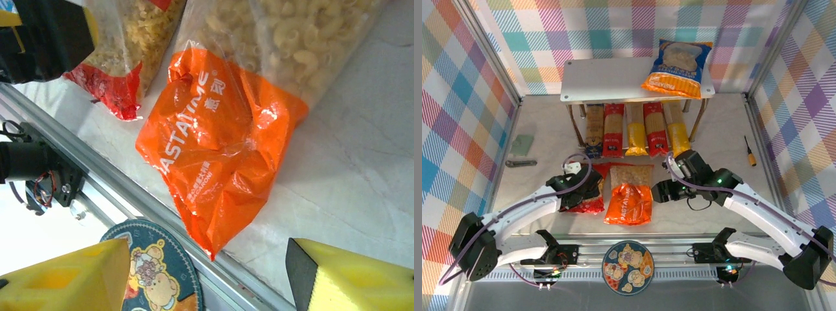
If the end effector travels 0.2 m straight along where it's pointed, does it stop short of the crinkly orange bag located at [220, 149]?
No.
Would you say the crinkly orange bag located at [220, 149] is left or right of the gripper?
Confirmed: right.
